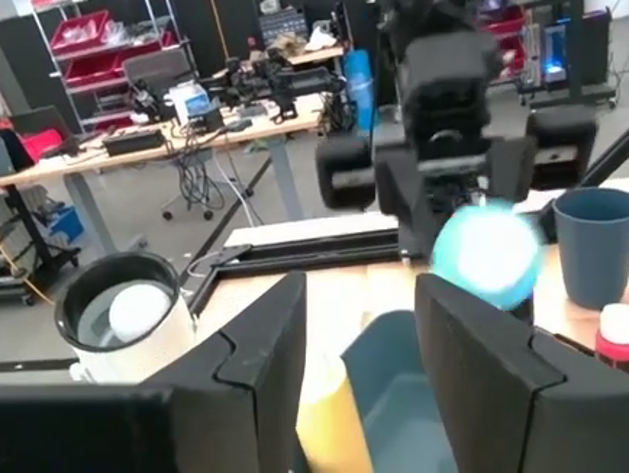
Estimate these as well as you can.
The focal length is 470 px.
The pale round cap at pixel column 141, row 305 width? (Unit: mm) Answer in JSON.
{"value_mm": 55}
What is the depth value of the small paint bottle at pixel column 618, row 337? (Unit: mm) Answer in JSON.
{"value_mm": 386}
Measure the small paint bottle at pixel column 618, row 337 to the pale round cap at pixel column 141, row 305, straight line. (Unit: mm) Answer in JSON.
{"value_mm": 414}
